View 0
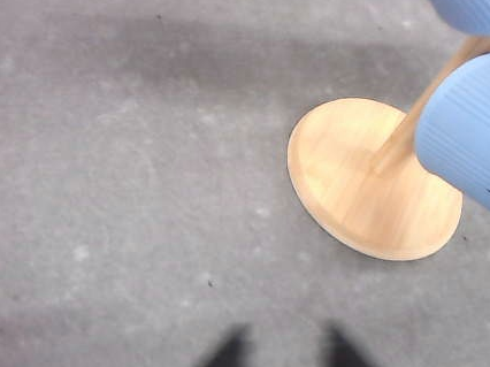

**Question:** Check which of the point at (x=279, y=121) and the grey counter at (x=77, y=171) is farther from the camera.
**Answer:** The point at (x=279, y=121)

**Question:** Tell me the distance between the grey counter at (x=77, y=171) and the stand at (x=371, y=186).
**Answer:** 8.4 inches

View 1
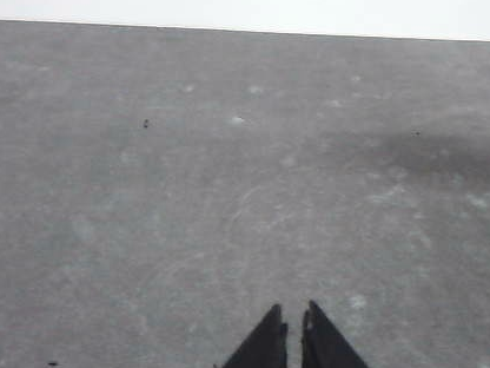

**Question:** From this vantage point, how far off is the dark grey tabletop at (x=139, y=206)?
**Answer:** 14.2 inches

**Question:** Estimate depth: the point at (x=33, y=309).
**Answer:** 11.1 inches

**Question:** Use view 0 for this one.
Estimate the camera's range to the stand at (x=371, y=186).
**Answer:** 15.8 inches

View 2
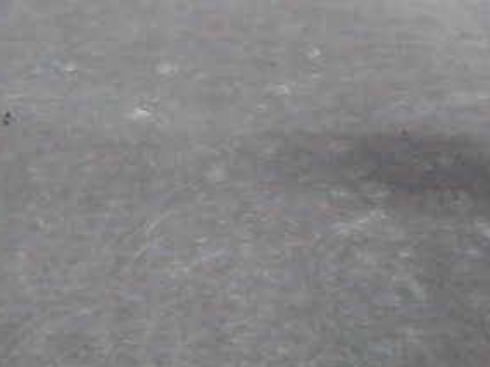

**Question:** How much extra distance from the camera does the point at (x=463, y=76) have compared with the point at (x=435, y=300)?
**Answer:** 9.0 inches

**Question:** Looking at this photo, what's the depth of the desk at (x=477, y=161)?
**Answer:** 17.9 inches

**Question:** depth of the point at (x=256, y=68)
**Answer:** 21.8 inches

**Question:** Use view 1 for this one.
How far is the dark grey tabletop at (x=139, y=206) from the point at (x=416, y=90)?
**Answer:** 13.1 inches

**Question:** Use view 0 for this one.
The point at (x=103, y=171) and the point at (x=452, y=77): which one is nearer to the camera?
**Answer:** The point at (x=452, y=77)

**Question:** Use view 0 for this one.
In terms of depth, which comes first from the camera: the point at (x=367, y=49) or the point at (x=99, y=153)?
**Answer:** The point at (x=99, y=153)

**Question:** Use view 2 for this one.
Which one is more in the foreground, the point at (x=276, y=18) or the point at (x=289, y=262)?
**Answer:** The point at (x=289, y=262)

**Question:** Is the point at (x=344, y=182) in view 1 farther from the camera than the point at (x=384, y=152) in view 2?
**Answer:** No

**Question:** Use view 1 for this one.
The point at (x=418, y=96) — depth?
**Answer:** 21.2 inches

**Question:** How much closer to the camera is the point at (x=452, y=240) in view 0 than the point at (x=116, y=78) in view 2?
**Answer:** 4.2 inches

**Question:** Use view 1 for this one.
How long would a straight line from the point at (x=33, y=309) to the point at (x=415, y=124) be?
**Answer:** 13.7 inches

